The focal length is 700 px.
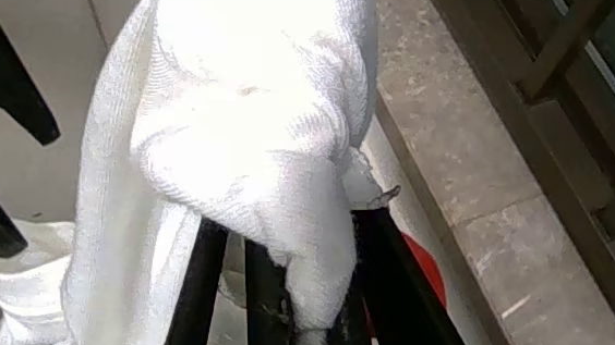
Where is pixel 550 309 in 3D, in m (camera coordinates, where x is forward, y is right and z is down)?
(0.624, 0.204, 0.117)

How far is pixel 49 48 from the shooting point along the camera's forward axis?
39.17 inches

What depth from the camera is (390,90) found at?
2.325ft

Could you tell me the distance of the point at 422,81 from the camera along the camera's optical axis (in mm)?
708

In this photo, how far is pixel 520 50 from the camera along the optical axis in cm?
64.4

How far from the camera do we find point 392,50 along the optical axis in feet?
2.375

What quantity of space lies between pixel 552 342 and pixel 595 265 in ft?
0.243

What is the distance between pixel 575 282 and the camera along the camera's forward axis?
24.85 inches

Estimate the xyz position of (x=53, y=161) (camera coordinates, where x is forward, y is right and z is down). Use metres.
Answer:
(0.933, -0.347, -0.016)

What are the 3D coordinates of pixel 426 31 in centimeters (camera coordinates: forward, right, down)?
(72.7, 11.7, -14.2)

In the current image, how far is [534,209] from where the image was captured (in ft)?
2.148

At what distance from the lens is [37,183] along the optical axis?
0.917 m

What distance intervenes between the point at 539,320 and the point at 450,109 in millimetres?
210

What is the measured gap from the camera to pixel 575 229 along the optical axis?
62.5cm
